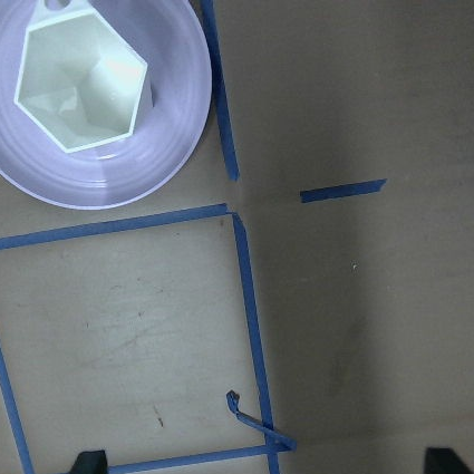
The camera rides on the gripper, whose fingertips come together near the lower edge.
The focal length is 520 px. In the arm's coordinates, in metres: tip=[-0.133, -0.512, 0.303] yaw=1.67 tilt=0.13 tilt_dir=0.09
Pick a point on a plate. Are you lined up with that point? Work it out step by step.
Plate: at (93, 184)
Going straight down, the gripper lands at: (242, 252)
Offset right in the picture ≈ -0.126 m
Offset up in the picture ≈ 0.062 m
Picture right, in the arm's axes = (cos(yaw), sin(yaw)) = (cos(1.67), sin(1.67)) = (-0.099, 0.995)
Picture up, in the arm's axes = (-sin(yaw), cos(yaw)) = (-0.995, -0.099)
Move = offset right * picture right + offset up * picture up = -0.126 * (-0.099, 0.995) + 0.062 * (-0.995, -0.099) = (-0.049, -0.132) m
Goal = tip + move = (-0.133, -0.512) + (-0.049, -0.132) = (-0.182, -0.644) m
Distance to move = sqrt((-0.049)^2 + (-0.132)^2) = 0.141 m
Lined up (within 0.02 m)? 0.141 >= 0.02, so no
